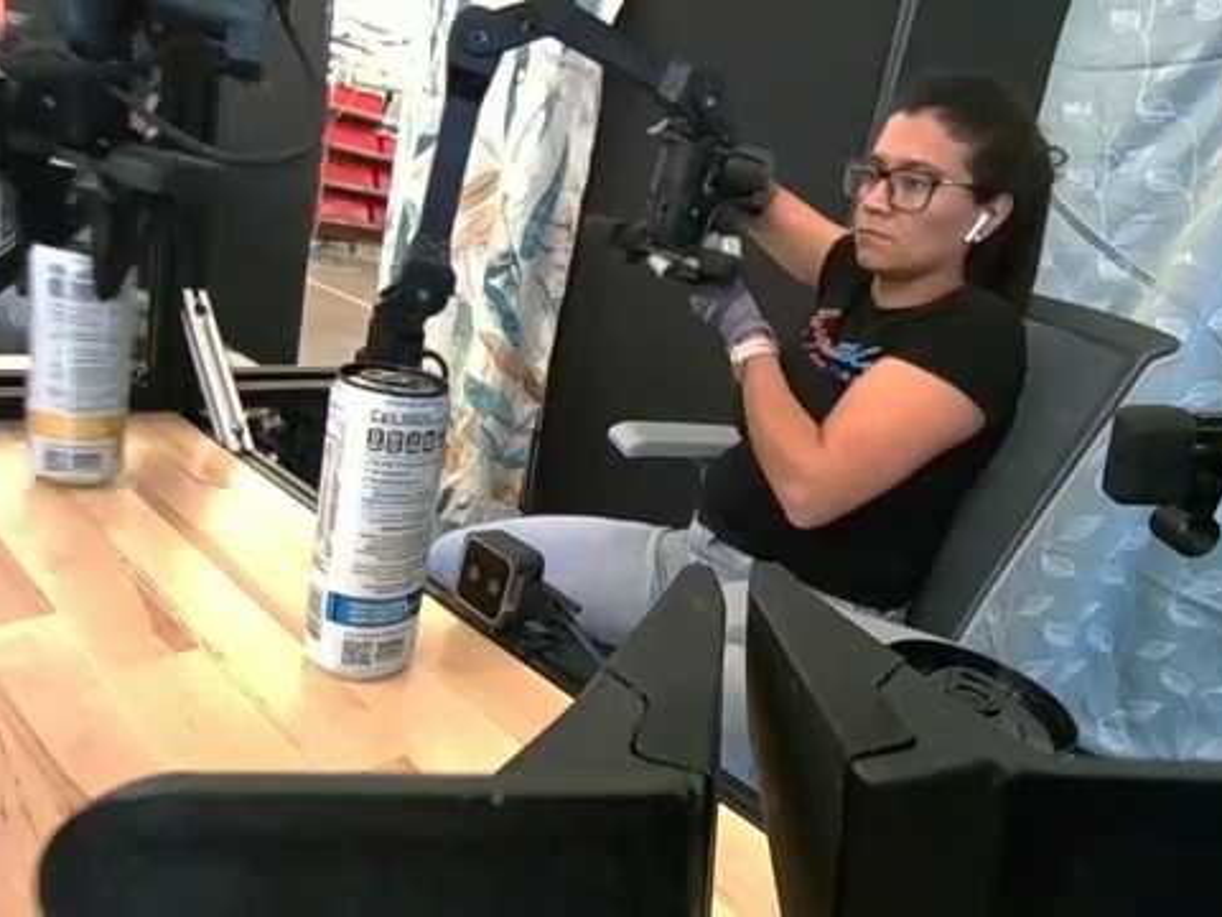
> Teleop here, how wide is the can seen at (388,403) so I can set the jaws? In meters, please. Round it.
0.06
> How long is the can seen at (388,403) in reality? In meters, please. Round it.
0.16
> the depth at the can seen at (388,403)? In meters, please. Round it.
0.39
